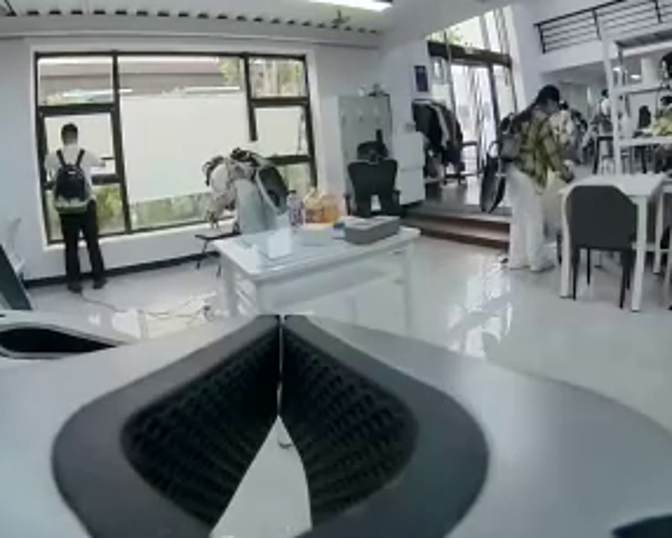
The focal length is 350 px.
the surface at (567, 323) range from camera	2.216 m
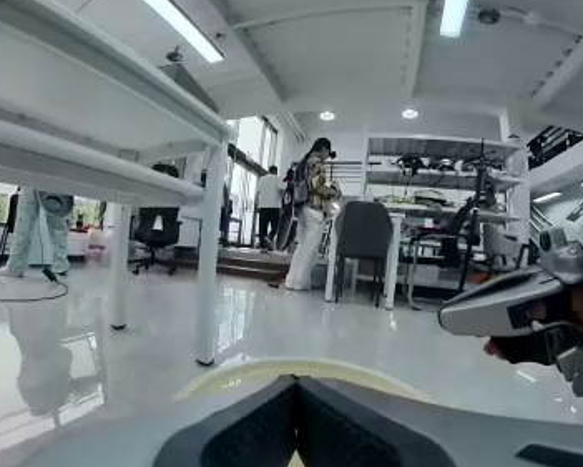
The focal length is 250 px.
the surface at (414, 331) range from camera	1.336 m
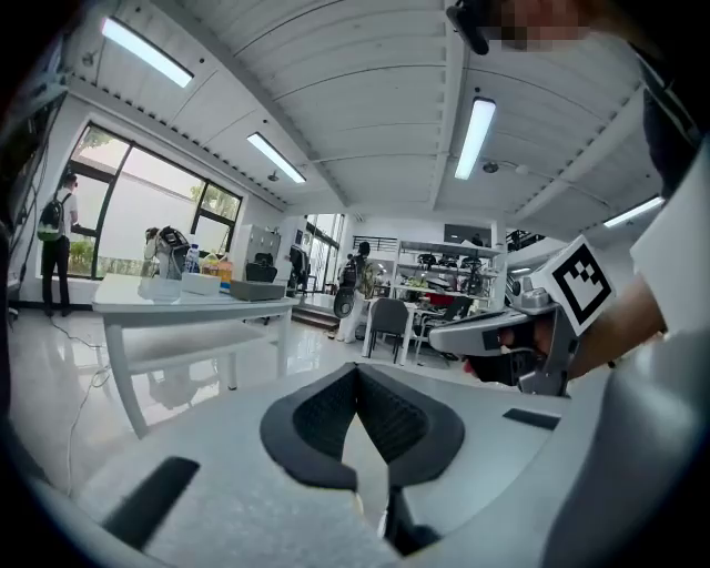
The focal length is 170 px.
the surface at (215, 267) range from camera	0.822 m
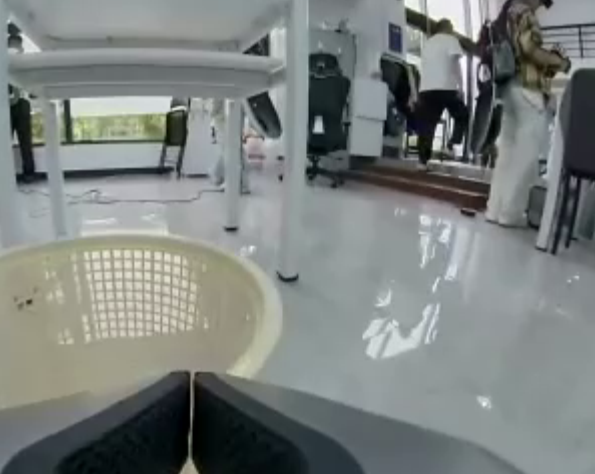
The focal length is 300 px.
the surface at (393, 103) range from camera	4.556 m
